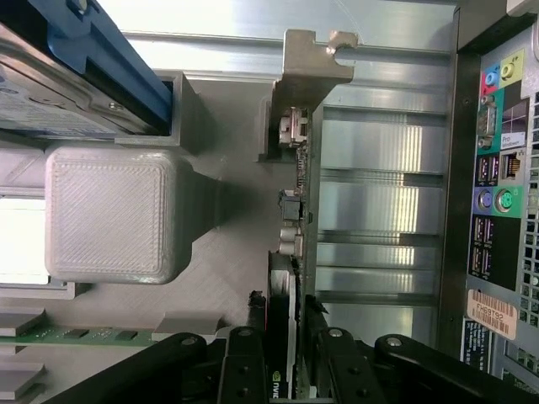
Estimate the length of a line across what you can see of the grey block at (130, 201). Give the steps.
True span: about 2.8 cm
Edge pixels: (127, 283), (132, 148)
Span in pixels = sqrt((132 - 127)^2 + (283 - 148)^2) = 135 px
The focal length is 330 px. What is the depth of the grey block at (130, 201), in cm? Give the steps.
Distance from the camera = focal length * true span / span in pixels = 330 * 2.8 / 135 = 6.8 cm
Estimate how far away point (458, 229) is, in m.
0.201
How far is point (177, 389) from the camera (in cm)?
9.2
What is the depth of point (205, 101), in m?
0.206
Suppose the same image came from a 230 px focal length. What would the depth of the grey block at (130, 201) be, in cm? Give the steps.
Distance from the camera = focal length * true span / span in pixels = 230 * 2.8 / 135 = 4.8 cm
